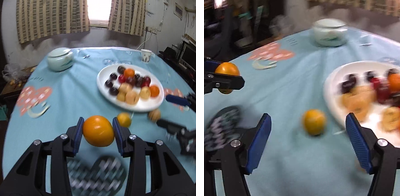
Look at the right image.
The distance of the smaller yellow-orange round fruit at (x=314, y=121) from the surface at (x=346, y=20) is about 1156 millimeters.
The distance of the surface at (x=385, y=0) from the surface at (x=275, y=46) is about 829 millimeters.
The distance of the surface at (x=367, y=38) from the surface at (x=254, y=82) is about 505 millimeters.
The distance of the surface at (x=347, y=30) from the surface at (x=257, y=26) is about 1361 millimeters.
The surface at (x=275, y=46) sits 460 millimeters from the camera.
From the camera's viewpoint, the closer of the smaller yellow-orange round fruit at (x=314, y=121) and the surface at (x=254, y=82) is the smaller yellow-orange round fruit at (x=314, y=121).
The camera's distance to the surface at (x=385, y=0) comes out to 637 millimeters.
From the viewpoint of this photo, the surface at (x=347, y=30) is 609 millimeters away.
